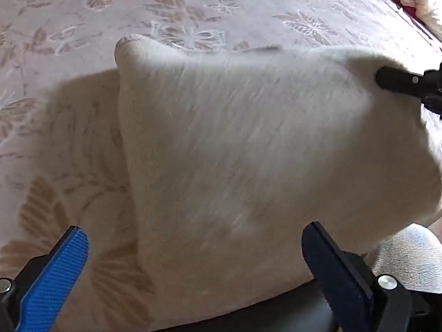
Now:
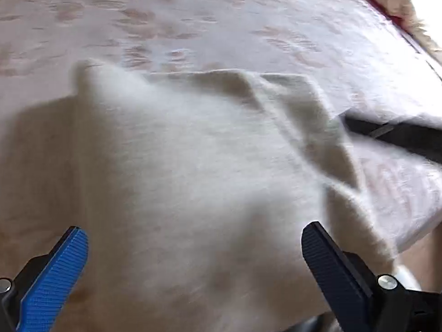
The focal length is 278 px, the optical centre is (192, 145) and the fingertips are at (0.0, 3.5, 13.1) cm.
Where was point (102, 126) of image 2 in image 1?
[148, 93]
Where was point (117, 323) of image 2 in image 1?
[165, 278]
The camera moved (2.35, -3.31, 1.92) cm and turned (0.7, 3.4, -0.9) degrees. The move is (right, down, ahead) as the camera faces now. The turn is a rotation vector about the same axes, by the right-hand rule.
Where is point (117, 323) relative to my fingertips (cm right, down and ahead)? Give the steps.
In image 1: (165, 278)
Lens distortion: too large to triangulate
Estimated depth ≈ 13.9 cm
Right of the camera ≈ -4.6 cm
Down from the camera ≈ 10.8 cm
From the fingertips = (right, down, depth) − fingertips = (-4.6, 10.8, 13.9) − (0.0, 3.5, 13.1) = (-4.6, 7.3, 0.8) cm
Would closing now pinch that exact spot? no
